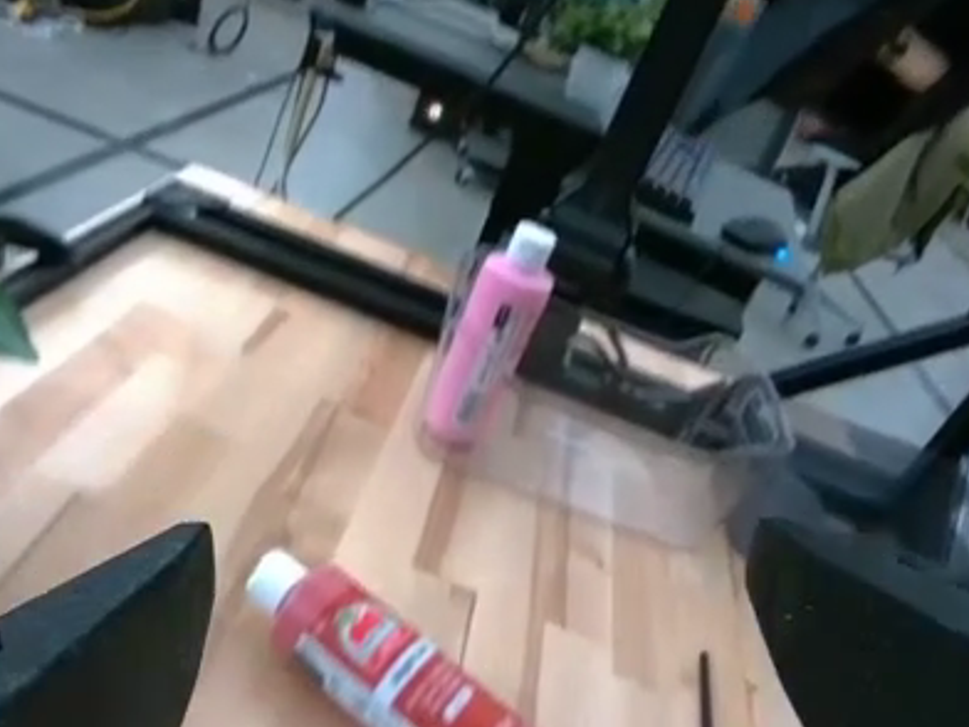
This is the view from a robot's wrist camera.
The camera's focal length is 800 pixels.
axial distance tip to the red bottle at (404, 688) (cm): 19
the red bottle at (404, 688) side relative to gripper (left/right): left
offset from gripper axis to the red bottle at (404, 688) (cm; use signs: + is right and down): [-1, 18]
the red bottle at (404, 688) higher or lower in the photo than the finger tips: lower
